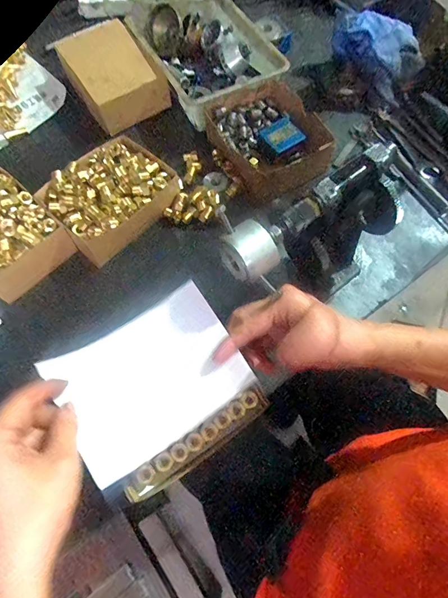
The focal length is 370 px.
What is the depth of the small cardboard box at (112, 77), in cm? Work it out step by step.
Endpoints: (91, 26), (139, 122)
Real span ≈ 17.1 cm
Span in the image = √((139 − 91)² + (122 − 26)²) = 107 px
Depth = focal length × real span ÷ span in the image = 370 × 17.1 ÷ 107 = 59.1 cm
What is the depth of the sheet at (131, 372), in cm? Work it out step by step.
Endpoints: (79, 452), (246, 361)
Real span ≈ 16.1 cm
Span in the image = √((246 − 79)² + (452 − 361)²) = 190 px
Depth = focal length × real span ÷ span in the image = 370 × 16.1 ÷ 190 = 31.4 cm
